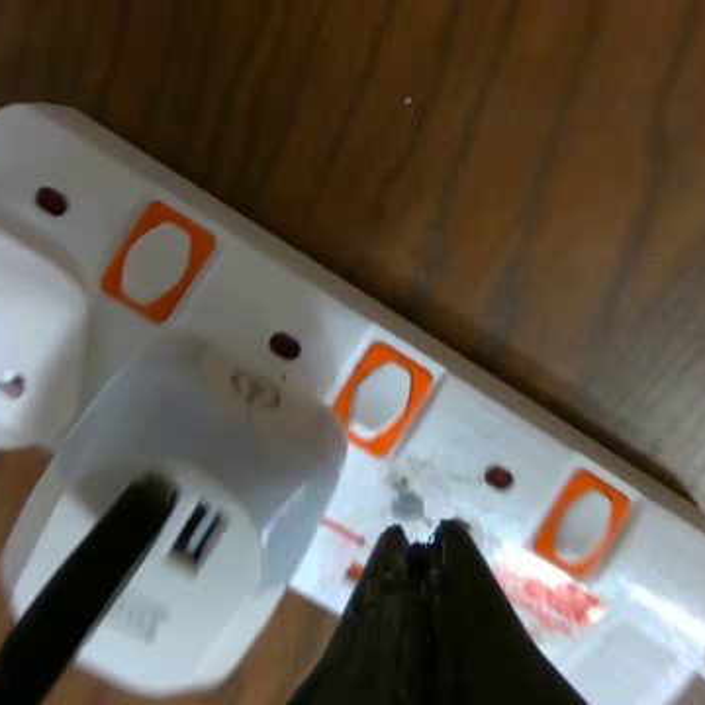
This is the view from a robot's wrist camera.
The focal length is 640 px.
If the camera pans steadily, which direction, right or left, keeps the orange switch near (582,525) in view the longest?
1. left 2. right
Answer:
2
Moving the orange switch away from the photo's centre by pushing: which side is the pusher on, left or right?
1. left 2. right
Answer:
1
